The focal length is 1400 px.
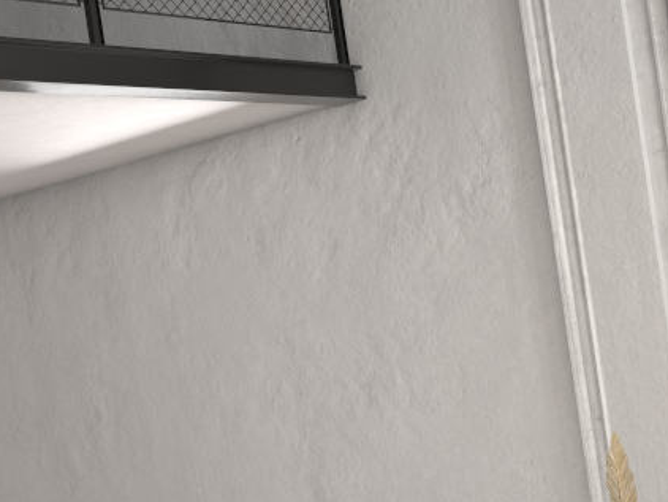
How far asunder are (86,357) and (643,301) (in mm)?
3307

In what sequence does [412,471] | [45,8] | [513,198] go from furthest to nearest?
[45,8], [412,471], [513,198]

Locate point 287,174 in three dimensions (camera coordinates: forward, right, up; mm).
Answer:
(6639, -221, 353)

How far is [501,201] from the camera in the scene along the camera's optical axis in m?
5.92

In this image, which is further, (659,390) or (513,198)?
(513,198)

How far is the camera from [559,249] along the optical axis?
572 cm

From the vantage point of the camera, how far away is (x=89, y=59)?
5.13 meters

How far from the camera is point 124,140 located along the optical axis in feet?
21.3

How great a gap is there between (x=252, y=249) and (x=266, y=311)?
1.01 feet

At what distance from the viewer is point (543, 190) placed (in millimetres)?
5796

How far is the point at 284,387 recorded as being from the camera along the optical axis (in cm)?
672

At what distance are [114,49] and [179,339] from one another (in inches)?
90.4

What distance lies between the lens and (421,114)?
20.2ft

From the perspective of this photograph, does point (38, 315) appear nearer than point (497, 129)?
No

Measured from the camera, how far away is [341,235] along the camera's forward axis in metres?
6.46

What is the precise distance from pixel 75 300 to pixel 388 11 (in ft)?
8.27

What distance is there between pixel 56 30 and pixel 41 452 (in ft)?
7.68

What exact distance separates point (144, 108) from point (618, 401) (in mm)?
2250

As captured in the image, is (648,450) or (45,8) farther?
(45,8)

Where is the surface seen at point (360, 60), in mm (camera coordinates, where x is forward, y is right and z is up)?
(6346, 114, 840)

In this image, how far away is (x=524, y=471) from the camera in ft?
19.4

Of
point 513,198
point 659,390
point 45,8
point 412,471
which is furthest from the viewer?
point 45,8

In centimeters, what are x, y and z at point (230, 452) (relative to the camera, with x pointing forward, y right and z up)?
(696, -52, -101)
